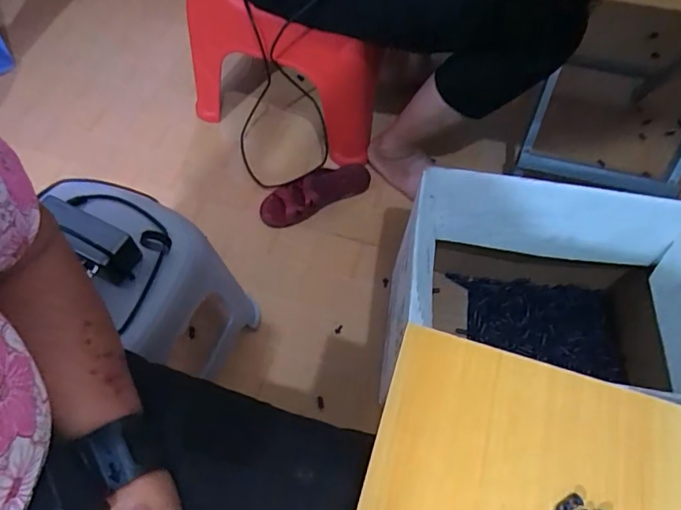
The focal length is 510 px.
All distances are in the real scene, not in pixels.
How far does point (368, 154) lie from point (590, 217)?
0.443 meters

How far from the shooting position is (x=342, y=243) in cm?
98.0

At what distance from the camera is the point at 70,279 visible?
317 mm

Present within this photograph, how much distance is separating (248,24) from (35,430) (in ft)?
2.509

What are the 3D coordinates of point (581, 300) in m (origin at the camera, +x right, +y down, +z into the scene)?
(0.421, 0.080, 0.924)

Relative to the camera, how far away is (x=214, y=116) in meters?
1.066

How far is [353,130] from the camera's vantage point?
3.293ft

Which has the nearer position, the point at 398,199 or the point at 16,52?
the point at 398,199

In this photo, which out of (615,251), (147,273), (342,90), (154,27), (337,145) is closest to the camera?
(147,273)

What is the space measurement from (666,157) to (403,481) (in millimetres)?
1220

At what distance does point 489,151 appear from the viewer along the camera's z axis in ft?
3.709

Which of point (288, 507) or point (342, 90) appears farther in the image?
point (342, 90)

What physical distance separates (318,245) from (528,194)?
388mm

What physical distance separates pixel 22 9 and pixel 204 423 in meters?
1.373

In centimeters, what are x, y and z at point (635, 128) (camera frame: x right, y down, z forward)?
(68.5, -29.7, 123.5)

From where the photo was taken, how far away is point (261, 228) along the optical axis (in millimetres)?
969

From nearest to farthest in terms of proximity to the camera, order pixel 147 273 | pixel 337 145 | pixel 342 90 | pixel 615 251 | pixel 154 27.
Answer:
pixel 147 273 < pixel 615 251 < pixel 342 90 < pixel 337 145 < pixel 154 27

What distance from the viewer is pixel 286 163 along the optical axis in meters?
1.056

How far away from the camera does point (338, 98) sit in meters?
0.949

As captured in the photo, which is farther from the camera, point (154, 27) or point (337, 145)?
point (154, 27)

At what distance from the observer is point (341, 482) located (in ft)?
1.058

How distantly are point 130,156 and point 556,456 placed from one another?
3.309 feet

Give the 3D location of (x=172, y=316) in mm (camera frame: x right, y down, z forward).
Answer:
(-219, 80, 650)
